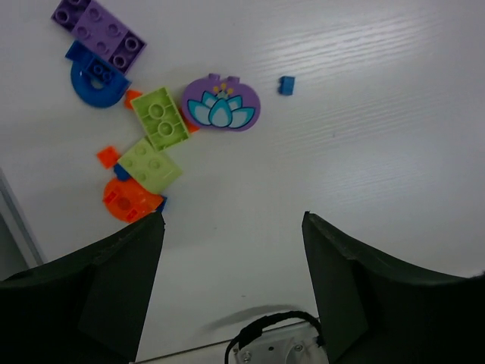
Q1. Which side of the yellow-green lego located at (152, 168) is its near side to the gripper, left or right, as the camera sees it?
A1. Right

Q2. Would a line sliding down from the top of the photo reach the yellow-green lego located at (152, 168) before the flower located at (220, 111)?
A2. No

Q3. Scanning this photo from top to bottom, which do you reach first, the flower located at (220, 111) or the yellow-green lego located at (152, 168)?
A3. The flower

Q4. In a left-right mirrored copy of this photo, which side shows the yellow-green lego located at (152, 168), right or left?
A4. Right

